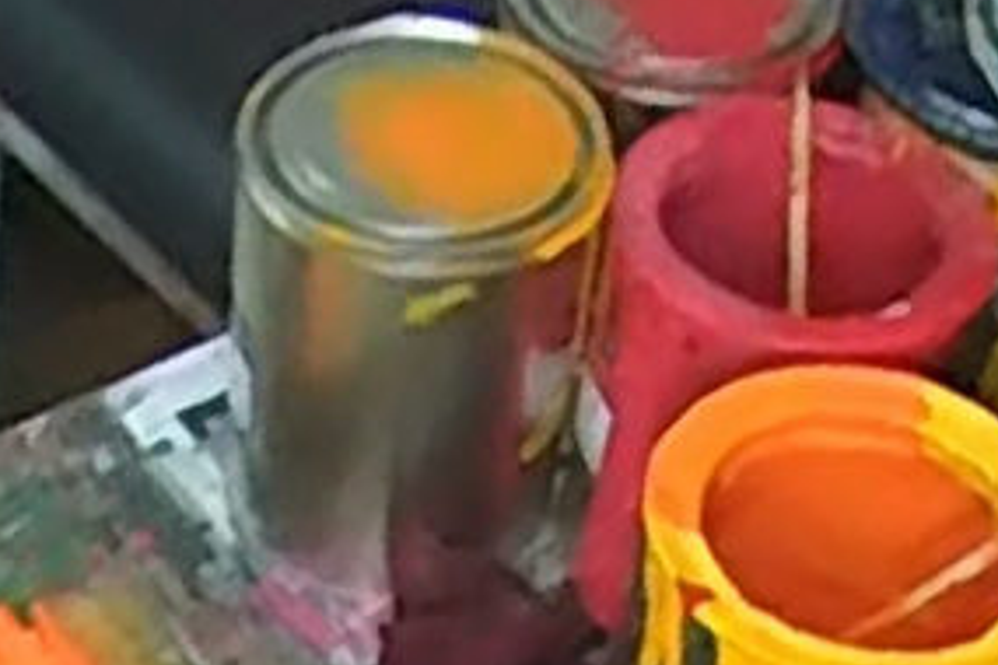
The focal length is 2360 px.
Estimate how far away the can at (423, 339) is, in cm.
74.4
